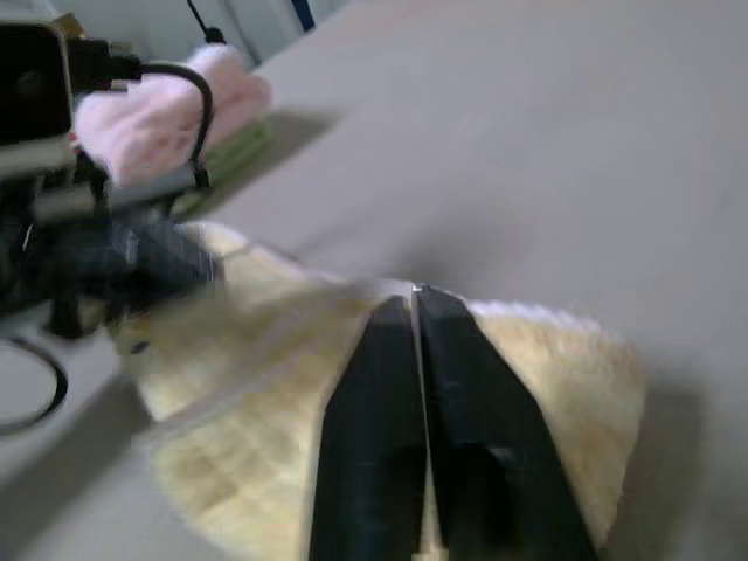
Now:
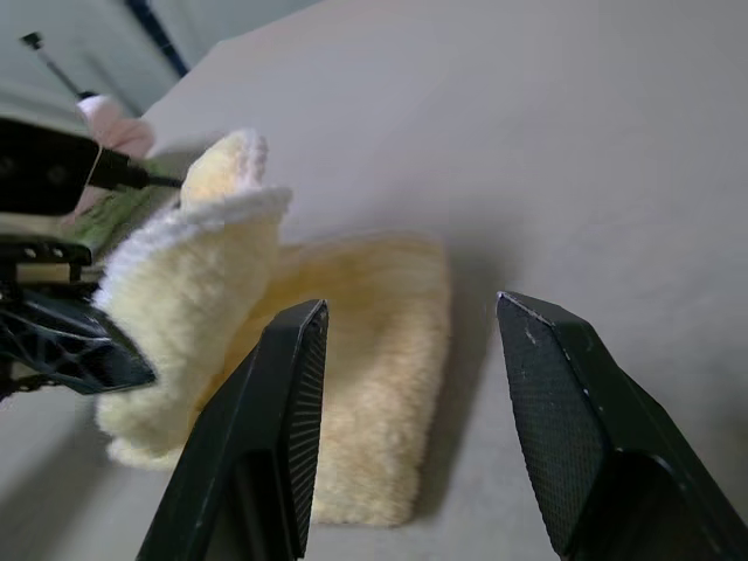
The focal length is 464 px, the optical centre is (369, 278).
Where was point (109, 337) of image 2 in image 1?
moved
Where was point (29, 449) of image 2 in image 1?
[71, 423]
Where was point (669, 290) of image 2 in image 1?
out of view
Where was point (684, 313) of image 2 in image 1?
out of view
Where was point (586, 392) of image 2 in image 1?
on the gripper
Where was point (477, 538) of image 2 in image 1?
out of view
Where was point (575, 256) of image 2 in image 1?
out of view
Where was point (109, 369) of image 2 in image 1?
moved
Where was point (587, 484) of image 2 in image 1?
on the gripper
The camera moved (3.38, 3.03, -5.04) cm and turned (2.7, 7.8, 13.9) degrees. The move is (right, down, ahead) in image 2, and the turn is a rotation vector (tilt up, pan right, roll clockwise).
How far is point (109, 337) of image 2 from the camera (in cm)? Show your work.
In image 1: it moved, so can't triangulate
Depth by eye ≈ 12.4 cm
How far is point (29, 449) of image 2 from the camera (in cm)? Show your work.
In image 1: (71, 423)
Lens distortion: small
Without the rotation = (71, 423) rotated by (-2.7, -7.8, -13.9) degrees = (20, 548)
Parallax in y = 548 - 449 = 99 px
Pixels from centre = 548 - 278 = 270 px
Depth = (focal length × move down - pixels from centre × move ahead) / parallax = (464 × 3.03 - 270 × (-5.04)) / 99 = (1405.92 - (-1360.8)) / 99 = 2766.72 / 99 = 27.9 cm
